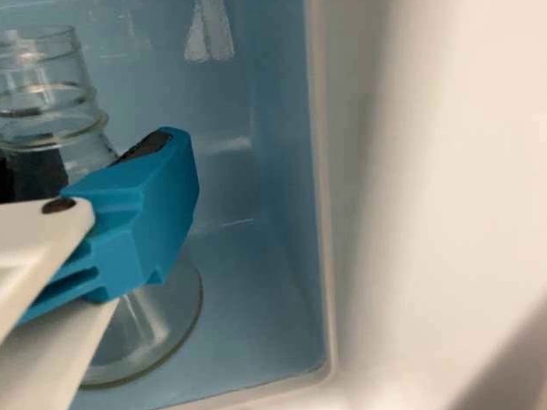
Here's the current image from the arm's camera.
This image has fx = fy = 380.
The distance from the camera to the surface at x=330, y=383 comes out to 0.15 m.
Weighing the surface at x=244, y=383 against the surface at x=200, y=151 for camera distance, the nearer is the surface at x=244, y=383.
The distance from the camera to the surface at x=100, y=73 is 0.20 m.
The camera is separated from the surface at x=113, y=78 by 0.20 m.
The photo places the surface at x=165, y=70 at a depth of 0.21 m.
From the lens, the surface at x=186, y=117 is about 0.21 m away.
